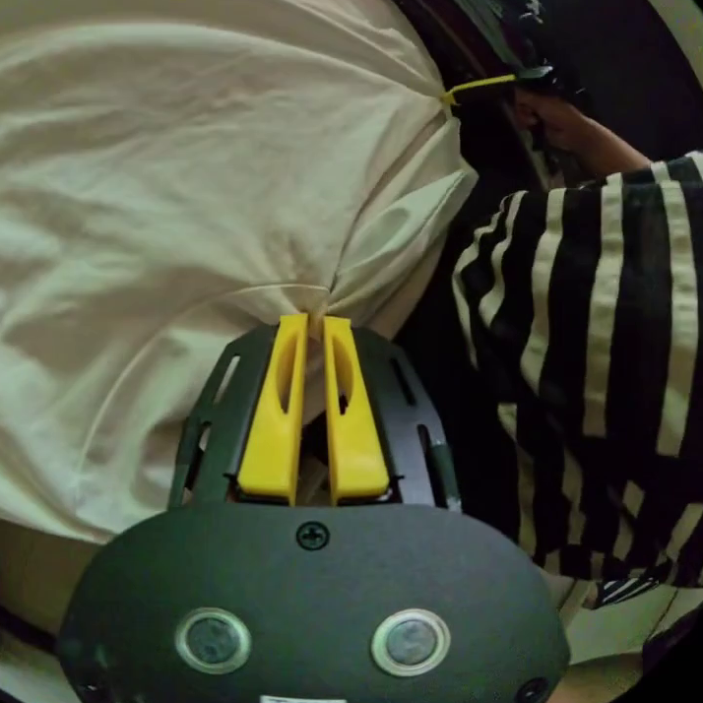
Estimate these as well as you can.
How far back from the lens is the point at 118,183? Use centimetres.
I'd estimate 7.5 centimetres.
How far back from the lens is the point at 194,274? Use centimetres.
I'd estimate 9.7 centimetres.
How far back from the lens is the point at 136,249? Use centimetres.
I'd estimate 8.3 centimetres.
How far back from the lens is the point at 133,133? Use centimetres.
I'd estimate 7.3 centimetres.
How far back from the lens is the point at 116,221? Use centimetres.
I'd estimate 7.6 centimetres.
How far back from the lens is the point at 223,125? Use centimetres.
I'd estimate 9.8 centimetres.
